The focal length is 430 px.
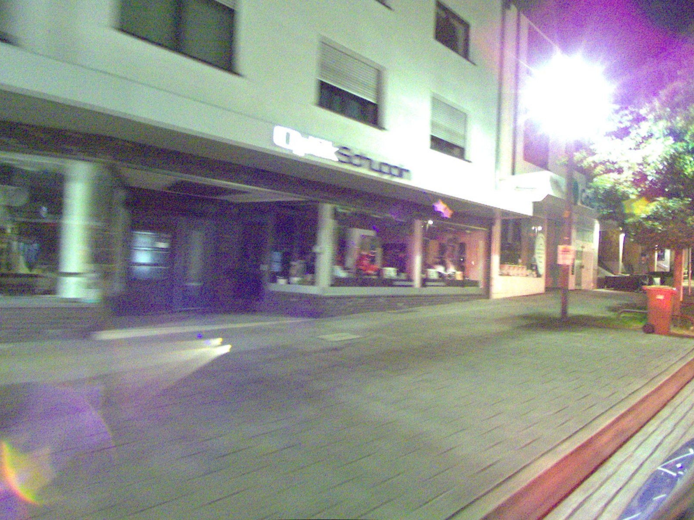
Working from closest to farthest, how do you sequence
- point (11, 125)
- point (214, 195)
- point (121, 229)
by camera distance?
1. point (11, 125)
2. point (121, 229)
3. point (214, 195)

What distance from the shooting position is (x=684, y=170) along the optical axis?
9.01 meters

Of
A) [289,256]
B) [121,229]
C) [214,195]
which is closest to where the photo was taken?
[121,229]

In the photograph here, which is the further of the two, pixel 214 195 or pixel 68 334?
pixel 214 195

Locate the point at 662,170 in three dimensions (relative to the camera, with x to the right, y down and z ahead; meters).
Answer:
(6.41, -1.76, 9.09)

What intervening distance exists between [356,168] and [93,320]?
518 centimetres

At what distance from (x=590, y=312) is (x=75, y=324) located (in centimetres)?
1160

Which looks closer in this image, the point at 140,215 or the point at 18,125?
the point at 18,125

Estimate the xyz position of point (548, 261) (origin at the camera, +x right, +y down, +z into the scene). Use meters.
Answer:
(7.87, 0.04, 17.33)

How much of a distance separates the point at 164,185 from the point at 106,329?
3.54 metres

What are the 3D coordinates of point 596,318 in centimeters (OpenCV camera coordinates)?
(580, 132, 1036)

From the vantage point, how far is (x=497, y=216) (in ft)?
47.4

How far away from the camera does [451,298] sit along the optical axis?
42.2ft

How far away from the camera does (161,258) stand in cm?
931

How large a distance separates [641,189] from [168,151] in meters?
9.89

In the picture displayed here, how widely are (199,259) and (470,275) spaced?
9012 millimetres

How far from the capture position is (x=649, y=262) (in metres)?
26.3

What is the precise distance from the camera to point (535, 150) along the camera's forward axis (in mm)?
15921

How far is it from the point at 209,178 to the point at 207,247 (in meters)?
3.04

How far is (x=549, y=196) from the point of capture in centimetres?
1362

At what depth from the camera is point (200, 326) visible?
24.3 feet

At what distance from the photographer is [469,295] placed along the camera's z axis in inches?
534

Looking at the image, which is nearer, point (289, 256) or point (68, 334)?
point (68, 334)
